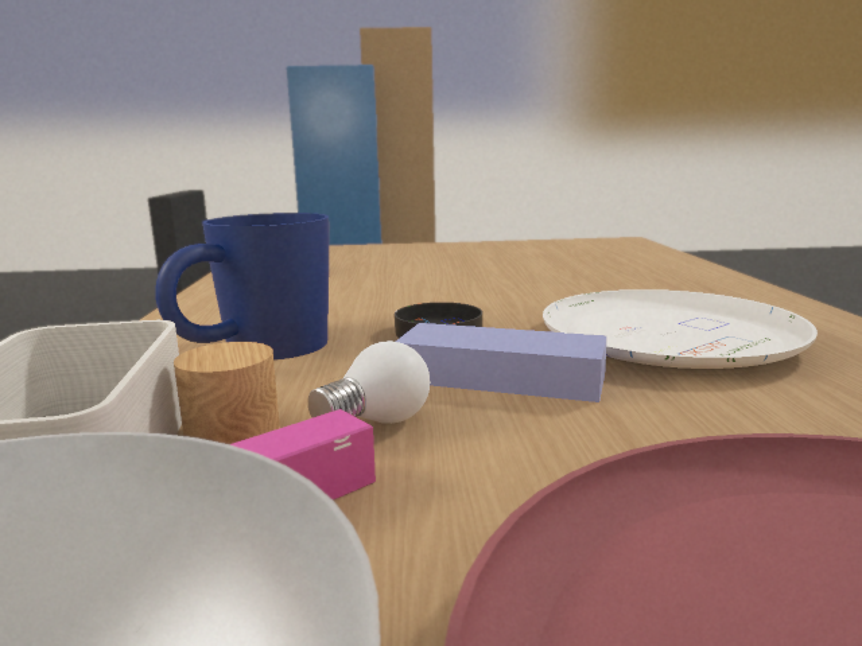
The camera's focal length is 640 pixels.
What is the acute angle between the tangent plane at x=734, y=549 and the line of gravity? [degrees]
90°
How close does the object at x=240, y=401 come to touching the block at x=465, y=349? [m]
0.070m
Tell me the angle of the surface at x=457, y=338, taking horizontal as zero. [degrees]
0°
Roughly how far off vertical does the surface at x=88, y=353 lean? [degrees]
0°
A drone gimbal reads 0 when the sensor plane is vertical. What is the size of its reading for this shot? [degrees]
16°
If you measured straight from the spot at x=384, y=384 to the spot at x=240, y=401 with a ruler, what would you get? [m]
0.057m
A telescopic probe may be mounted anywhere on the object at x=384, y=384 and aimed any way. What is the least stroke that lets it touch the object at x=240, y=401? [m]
0.016m
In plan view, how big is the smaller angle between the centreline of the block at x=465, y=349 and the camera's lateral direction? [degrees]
18°
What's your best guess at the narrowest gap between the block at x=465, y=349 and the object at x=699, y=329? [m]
0.005m
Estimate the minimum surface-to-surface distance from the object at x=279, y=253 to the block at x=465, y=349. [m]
0.062m
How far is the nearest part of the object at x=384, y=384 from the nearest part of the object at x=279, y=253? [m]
0.090m
